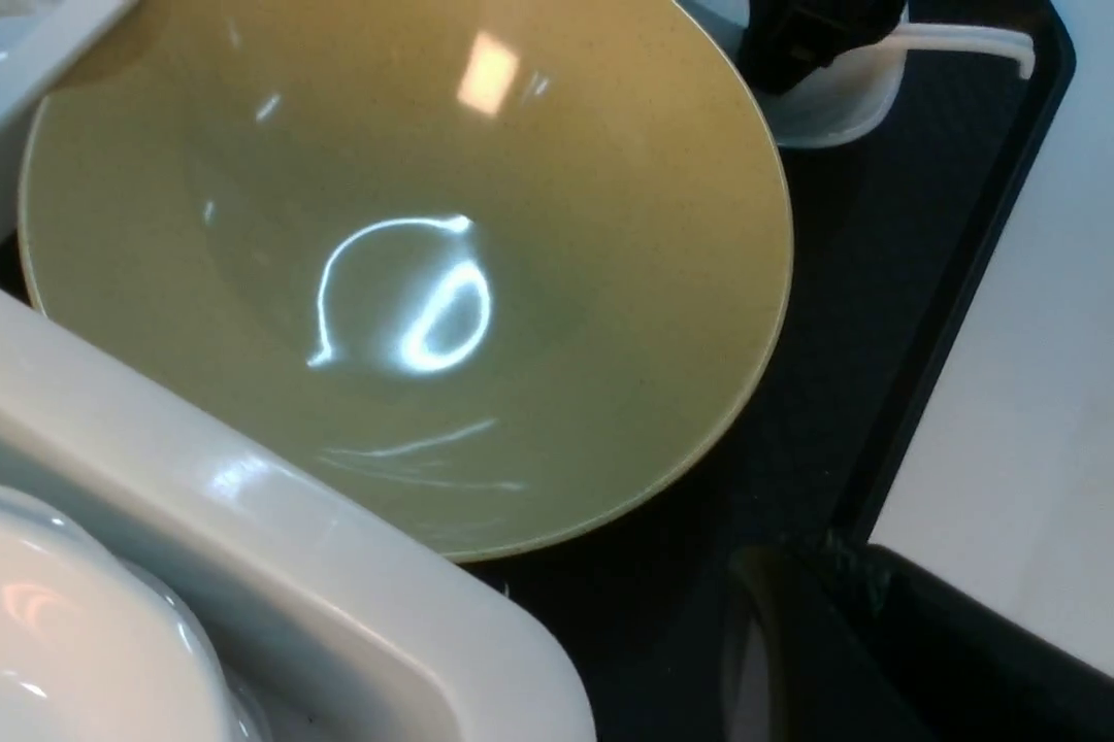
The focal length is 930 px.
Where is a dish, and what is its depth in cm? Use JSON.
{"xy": [405, 217], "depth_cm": 36.0}
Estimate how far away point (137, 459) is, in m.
0.174
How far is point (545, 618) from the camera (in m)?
0.309
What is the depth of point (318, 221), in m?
0.351
